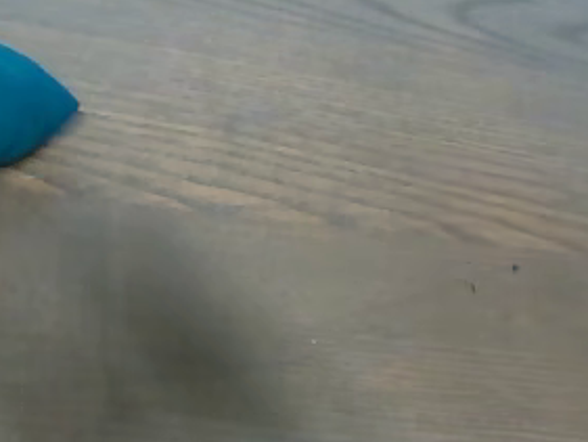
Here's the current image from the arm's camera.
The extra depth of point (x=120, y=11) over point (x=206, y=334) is 131 millimetres.
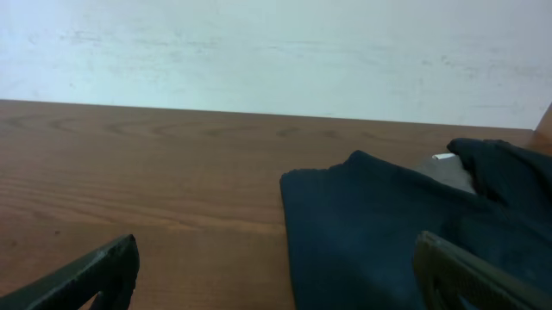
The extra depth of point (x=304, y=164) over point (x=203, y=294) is 191 millimetres.
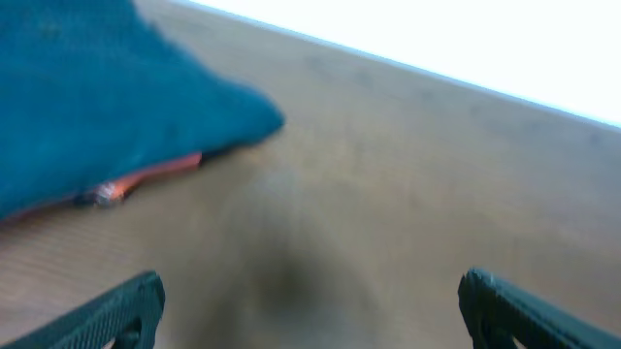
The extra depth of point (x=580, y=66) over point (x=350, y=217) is 227 millimetres.
